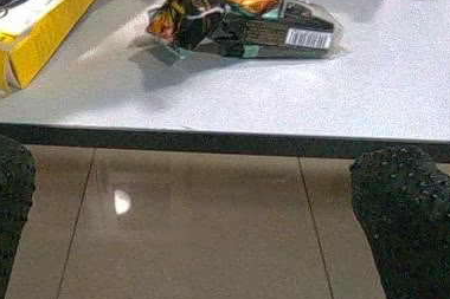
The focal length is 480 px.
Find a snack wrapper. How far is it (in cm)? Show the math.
Position in the image: (248, 24)
Endpoints: (148, 20), (334, 20)
Span in pixels = 334 - 148 = 186 px
Physical span ≈ 11.5 cm
Distance = focal length × physical span / span in pixels = 480 × 11.5 / 186 = 29.7 cm
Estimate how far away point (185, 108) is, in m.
0.267
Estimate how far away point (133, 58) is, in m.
0.310
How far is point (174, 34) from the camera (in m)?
0.281
